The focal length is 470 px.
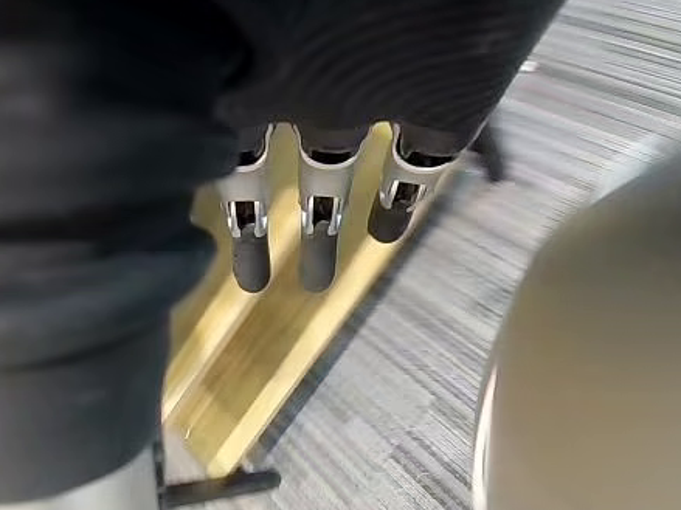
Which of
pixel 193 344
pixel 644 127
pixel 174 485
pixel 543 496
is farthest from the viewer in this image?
pixel 644 127

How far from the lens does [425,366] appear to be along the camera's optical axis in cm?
62.5

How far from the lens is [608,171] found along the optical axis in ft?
1.956

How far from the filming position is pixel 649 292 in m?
0.127

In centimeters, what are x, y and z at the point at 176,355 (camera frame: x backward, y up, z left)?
(-43.7, -9.9, 16.1)

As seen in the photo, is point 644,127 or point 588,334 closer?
point 588,334

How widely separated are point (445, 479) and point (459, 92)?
588 millimetres

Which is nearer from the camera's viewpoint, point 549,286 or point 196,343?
point 549,286

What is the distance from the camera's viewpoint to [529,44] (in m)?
0.079

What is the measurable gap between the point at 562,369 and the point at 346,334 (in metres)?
0.565

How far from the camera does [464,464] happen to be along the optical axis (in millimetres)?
570

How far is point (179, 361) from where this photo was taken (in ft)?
1.433

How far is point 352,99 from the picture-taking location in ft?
0.262

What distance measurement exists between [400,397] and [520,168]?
0.337m

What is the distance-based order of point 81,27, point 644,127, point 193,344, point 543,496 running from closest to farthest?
point 81,27 < point 543,496 < point 193,344 < point 644,127

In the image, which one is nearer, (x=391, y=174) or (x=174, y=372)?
(x=391, y=174)

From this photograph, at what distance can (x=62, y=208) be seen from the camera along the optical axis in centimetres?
4.5

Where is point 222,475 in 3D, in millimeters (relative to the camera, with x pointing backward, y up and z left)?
(-567, -283, 151)

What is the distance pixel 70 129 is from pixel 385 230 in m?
0.140

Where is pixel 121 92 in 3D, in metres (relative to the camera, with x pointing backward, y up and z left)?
(-0.044, 0.015, 0.021)

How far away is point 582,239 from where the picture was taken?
0.472 ft

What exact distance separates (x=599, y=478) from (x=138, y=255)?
12.2 cm

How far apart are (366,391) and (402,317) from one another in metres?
0.116
